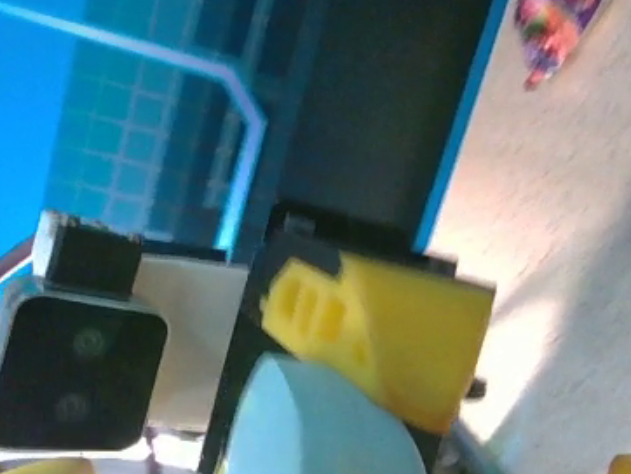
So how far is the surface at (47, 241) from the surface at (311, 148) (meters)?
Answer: It comes to 0.580 m.
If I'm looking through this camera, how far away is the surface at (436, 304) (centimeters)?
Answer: 13.7 cm or so.
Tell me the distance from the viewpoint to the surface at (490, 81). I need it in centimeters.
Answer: 68.4 cm or so.
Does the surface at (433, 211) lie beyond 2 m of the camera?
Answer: no
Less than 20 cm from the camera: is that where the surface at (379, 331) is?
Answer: yes
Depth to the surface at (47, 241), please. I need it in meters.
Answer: It's about 0.194 m away.
